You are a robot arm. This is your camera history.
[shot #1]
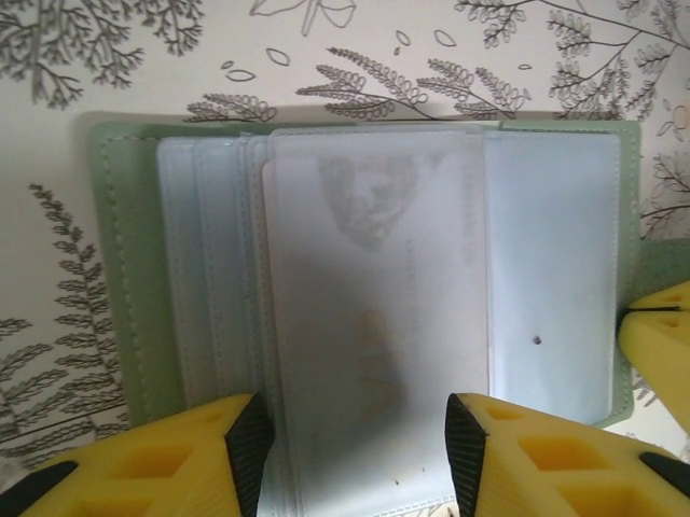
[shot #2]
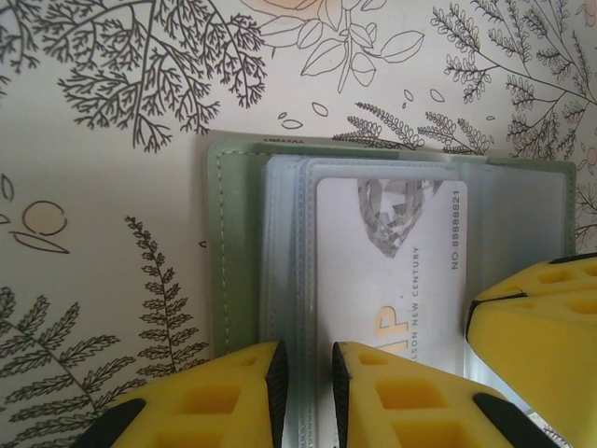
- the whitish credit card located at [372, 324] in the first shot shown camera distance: 9.9 centimetres
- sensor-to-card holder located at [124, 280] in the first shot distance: 8.8 centimetres
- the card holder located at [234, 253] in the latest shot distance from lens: 9.3 centimetres
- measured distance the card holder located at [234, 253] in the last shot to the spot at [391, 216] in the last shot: 4.5 centimetres
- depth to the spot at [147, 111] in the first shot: 8.8 centimetres
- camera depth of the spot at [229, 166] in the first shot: 9.1 centimetres
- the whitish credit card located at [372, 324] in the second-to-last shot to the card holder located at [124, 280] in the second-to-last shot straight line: 5.5 centimetres
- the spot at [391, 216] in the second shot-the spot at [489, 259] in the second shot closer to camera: the spot at [391, 216] in the second shot
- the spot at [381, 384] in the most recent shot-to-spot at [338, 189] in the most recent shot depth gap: 2.7 centimetres
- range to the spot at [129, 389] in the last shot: 8.2 centimetres
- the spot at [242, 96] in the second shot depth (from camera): 9.2 centimetres
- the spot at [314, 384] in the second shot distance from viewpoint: 9.6 centimetres
